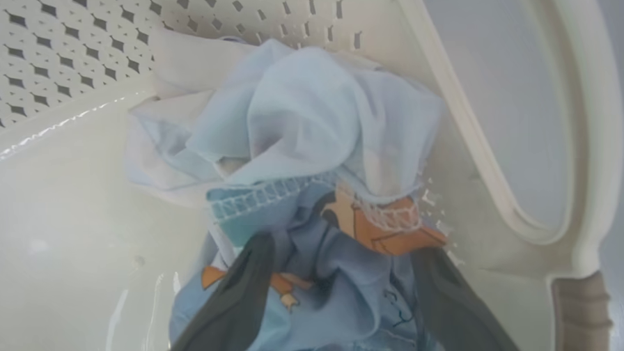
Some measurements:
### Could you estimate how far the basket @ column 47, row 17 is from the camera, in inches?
4.9 inches

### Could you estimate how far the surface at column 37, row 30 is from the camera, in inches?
5.1 inches

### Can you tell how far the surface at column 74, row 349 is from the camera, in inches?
8.0 inches

